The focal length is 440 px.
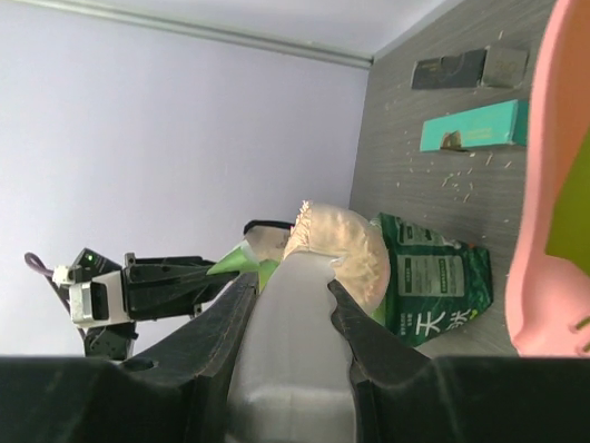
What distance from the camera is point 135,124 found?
1.003 metres

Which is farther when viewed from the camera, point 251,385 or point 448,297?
point 448,297

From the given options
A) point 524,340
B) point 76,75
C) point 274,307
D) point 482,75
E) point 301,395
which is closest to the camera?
point 301,395

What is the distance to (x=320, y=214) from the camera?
0.188 meters

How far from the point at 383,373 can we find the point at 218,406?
0.092 feet

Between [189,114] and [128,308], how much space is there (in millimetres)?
649

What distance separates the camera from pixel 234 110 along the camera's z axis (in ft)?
3.395

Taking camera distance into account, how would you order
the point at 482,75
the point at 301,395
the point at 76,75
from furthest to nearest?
the point at 76,75
the point at 482,75
the point at 301,395

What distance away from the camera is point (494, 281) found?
46.2 cm

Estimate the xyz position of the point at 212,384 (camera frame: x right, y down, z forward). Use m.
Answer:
(-0.013, 0.025, 0.066)

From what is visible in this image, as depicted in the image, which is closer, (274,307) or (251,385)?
(251,385)

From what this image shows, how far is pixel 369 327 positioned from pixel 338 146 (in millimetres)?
1017

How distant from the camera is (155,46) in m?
0.989

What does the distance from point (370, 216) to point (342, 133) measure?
294 millimetres

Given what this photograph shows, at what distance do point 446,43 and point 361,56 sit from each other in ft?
1.412

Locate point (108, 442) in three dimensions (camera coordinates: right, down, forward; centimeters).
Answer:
(-1.7, 2.0, 3.9)

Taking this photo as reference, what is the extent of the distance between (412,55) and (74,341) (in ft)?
3.214

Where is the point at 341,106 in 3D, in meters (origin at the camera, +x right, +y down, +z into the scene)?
(0.113, -0.283, 1.074)

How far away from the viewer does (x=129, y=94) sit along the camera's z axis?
0.993m

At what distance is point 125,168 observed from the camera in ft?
3.316

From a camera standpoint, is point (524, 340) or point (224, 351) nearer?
point (224, 351)

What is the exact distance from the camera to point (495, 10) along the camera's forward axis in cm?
52.5

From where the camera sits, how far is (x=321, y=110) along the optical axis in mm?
1068
